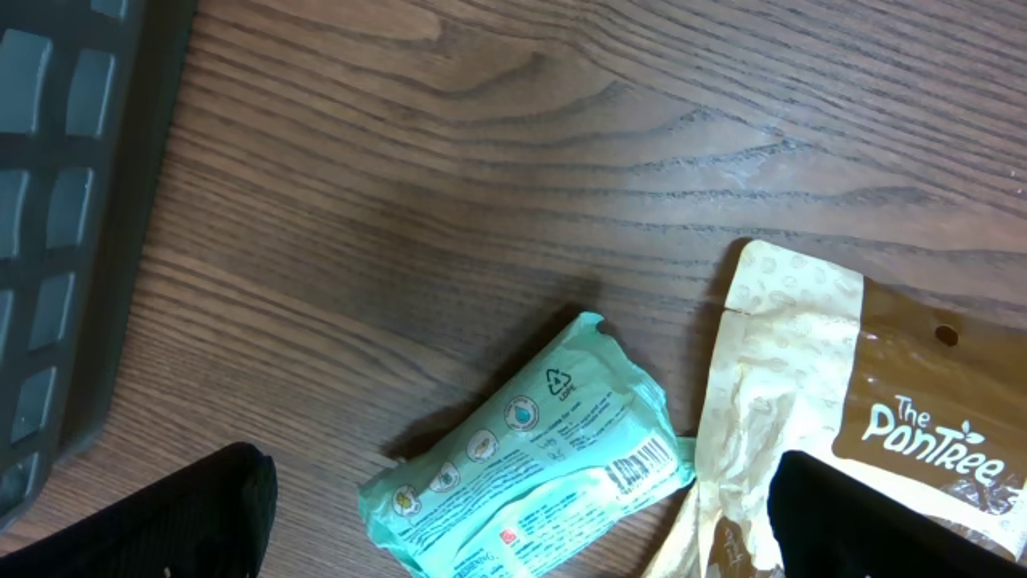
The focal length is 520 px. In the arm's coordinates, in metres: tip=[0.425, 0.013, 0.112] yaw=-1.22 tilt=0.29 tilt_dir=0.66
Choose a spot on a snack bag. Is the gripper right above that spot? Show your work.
Snack bag: at (565, 455)
Where the gripper would land: (539, 322)
Offset right in the picture ≈ 0.012 m
Offset up in the picture ≈ -0.044 m
Picture right, in the arm's axes = (cos(yaw), sin(yaw)) = (cos(-1.22), sin(-1.22)) = (0.344, -0.939)
Picture up, in the arm's axes = (-sin(yaw), cos(yaw)) = (0.939, 0.344)
Move = offset right · picture right + offset up · picture up = 0.012 · (0.344, -0.939) + (-0.044) · (0.939, 0.344) = (-0.037, -0.026) m
Target = tip + move = (0.425, 0.013) + (-0.037, -0.026) = (0.388, -0.013) m
Distance to move = √((-0.037)² + (-0.026)²) = 0.045 m
Lined up (within 0.02 m)? 0.045 ≥ 0.02, so no
